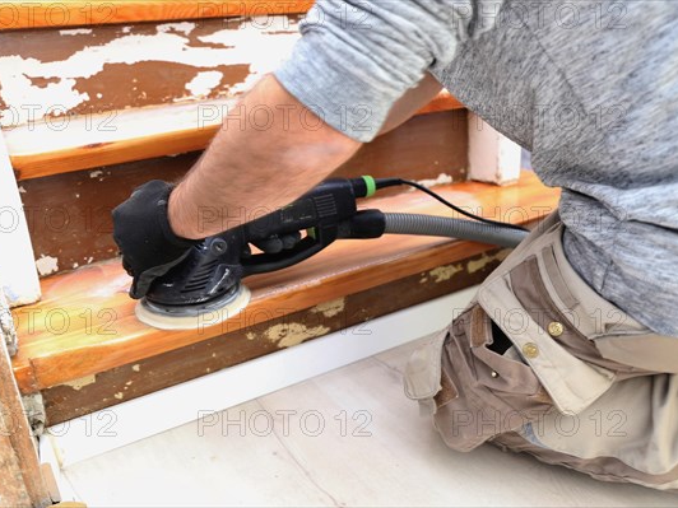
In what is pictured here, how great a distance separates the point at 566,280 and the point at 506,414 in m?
0.21

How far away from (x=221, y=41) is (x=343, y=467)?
82cm

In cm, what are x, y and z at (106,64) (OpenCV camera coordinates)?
(-41, -34, 107)

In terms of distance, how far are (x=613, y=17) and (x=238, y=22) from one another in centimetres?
78

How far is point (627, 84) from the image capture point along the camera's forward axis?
0.64m

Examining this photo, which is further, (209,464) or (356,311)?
(356,311)

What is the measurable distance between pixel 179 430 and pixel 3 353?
1.27ft

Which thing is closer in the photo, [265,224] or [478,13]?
[478,13]

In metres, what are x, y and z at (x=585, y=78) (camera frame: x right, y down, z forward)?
(0.26, -0.19, 0.66)

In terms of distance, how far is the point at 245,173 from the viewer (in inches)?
25.4

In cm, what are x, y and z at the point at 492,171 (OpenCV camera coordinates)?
(38, -21, 152)

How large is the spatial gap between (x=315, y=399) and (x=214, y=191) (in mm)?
573

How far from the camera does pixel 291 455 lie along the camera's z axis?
100 cm

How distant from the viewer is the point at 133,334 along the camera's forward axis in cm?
95

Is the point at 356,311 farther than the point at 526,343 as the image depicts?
Yes

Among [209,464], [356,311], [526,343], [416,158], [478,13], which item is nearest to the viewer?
[478,13]

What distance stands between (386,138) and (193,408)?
2.35 ft

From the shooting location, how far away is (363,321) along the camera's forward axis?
124 centimetres

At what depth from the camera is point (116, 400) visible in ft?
3.31

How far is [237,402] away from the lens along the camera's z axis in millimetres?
1124

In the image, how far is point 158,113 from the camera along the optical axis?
43.9 inches

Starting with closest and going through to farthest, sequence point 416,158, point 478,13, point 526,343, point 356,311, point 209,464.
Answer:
point 478,13 < point 526,343 < point 209,464 < point 356,311 < point 416,158

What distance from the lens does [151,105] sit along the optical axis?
1.14 metres
